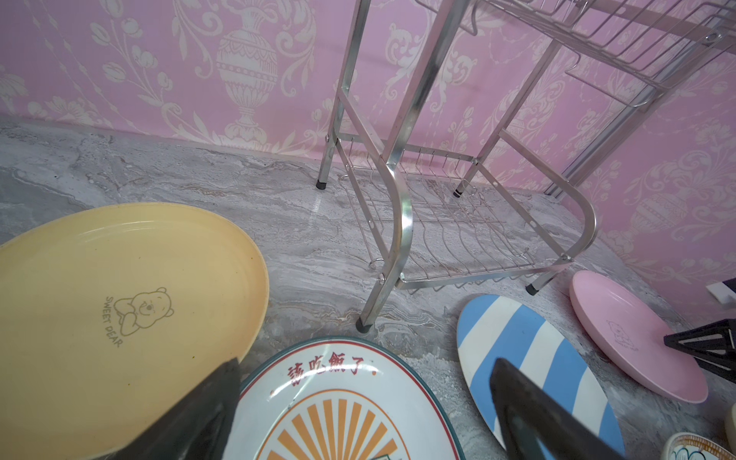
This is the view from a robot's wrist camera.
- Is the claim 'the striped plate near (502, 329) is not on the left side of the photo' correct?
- Yes.
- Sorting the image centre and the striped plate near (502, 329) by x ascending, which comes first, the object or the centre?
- The centre.
